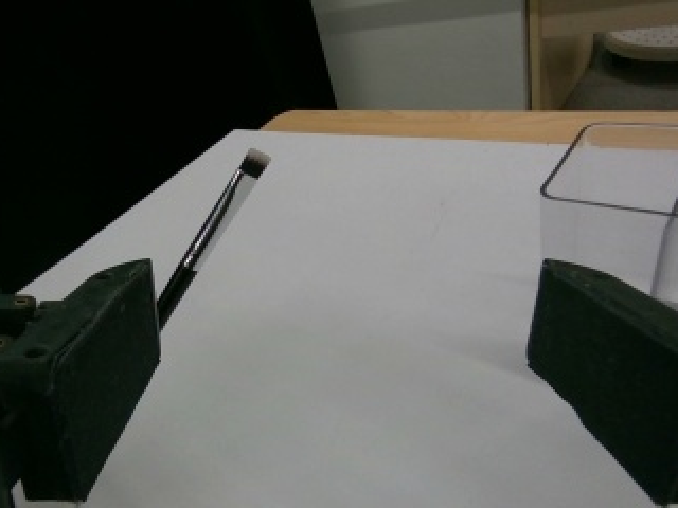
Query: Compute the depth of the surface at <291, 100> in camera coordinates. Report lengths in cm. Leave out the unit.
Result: 157.9
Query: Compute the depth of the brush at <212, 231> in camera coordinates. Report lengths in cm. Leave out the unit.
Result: 15.9
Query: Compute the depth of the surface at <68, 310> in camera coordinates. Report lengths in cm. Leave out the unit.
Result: 7.0
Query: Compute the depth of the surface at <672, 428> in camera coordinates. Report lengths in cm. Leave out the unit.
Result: 7.0
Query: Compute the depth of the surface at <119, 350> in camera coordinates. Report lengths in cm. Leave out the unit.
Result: 7.5
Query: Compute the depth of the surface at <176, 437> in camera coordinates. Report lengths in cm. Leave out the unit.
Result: 26.8
